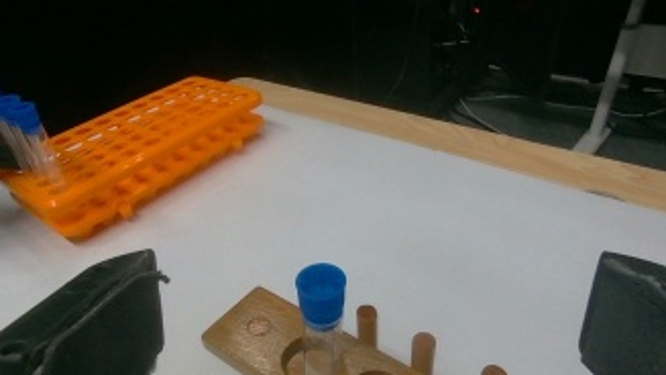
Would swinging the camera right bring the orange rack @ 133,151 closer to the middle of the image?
No
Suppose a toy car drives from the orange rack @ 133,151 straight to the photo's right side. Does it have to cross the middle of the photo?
Yes
